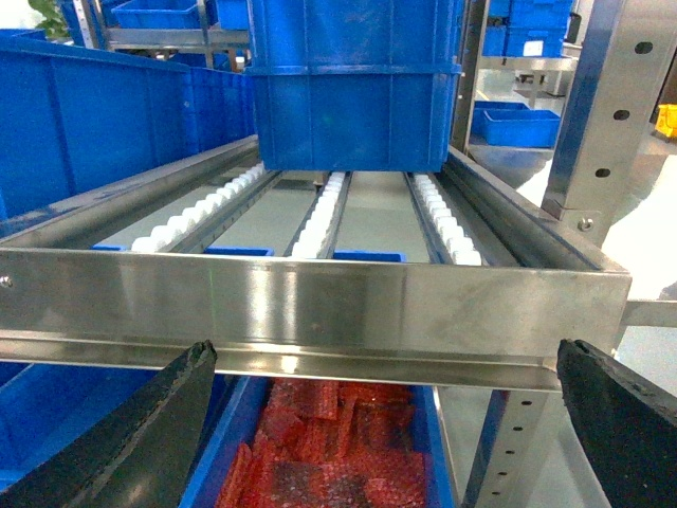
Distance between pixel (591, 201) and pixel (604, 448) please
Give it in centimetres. 35 centimetres
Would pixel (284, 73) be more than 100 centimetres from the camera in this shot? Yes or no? no
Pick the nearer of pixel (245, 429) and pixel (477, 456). pixel (477, 456)
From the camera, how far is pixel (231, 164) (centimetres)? 82 centimetres
